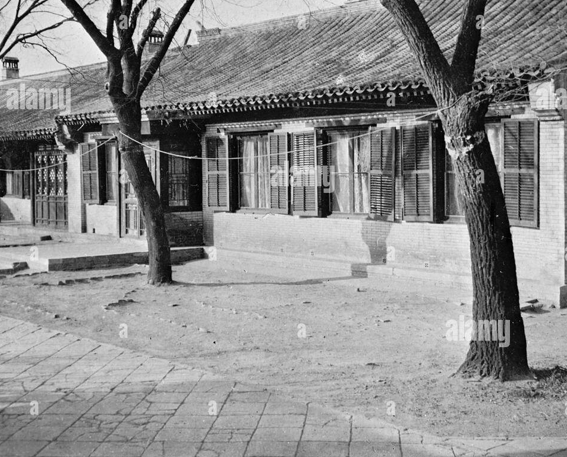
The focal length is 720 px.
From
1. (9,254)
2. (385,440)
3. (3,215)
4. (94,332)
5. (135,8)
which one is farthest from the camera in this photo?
(3,215)

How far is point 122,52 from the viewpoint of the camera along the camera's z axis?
37.1 ft

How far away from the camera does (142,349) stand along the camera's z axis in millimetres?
8081

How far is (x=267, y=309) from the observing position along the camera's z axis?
998 centimetres

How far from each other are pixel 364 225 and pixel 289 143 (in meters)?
2.23

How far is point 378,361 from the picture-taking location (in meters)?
7.22

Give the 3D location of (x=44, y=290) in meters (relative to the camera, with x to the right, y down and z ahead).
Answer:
(-3.92, 1.01, 11.94)

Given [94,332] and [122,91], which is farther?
[122,91]

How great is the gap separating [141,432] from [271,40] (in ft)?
43.7

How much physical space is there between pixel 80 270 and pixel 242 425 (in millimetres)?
9404

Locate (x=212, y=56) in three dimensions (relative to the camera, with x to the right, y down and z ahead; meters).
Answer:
(-1.81, -4.39, 18.26)

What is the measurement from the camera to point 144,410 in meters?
5.77

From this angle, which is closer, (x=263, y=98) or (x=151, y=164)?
(x=263, y=98)

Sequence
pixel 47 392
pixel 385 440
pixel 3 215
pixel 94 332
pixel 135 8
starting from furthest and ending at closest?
pixel 3 215
pixel 135 8
pixel 94 332
pixel 47 392
pixel 385 440

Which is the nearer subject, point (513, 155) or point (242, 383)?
point (242, 383)

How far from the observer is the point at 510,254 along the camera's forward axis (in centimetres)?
603

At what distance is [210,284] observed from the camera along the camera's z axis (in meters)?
12.0

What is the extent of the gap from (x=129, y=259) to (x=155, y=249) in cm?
301

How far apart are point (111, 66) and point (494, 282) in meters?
7.58

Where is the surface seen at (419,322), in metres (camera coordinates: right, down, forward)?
(1.71, 1.18, 9.00)

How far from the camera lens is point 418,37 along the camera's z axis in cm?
613

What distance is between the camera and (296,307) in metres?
10.1

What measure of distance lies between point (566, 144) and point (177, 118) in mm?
8014
